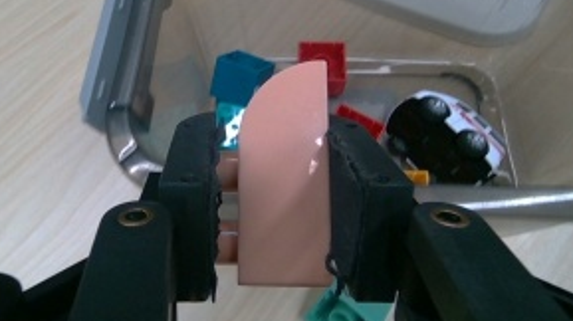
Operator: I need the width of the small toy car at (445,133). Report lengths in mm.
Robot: 44 mm
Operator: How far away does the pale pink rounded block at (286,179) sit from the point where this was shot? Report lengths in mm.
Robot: 102 mm
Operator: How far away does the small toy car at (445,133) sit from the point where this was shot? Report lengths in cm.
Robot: 24.3 cm
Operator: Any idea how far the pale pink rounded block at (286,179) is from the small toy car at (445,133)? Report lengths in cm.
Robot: 17.9 cm
